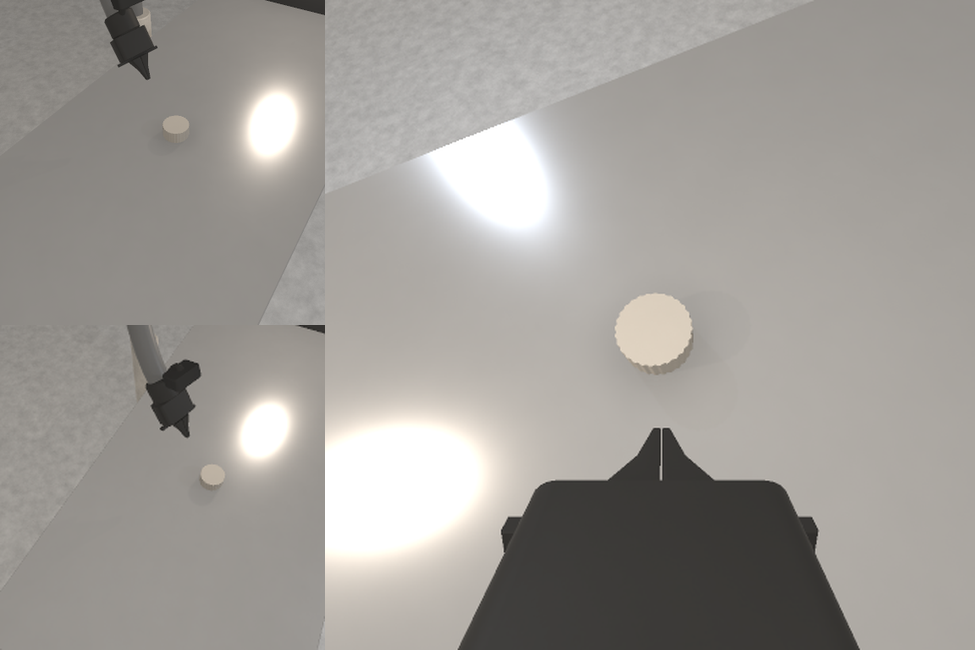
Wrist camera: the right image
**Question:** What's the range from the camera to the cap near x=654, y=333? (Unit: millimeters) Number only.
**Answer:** 255

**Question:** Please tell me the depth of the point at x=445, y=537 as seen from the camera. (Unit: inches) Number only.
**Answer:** 10.0

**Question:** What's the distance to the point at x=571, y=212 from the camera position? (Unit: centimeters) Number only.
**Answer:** 34.5

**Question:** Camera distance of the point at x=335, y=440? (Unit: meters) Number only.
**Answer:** 0.295

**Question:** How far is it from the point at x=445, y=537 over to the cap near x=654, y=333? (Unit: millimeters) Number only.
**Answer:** 209

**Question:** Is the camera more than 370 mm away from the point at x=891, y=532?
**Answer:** no

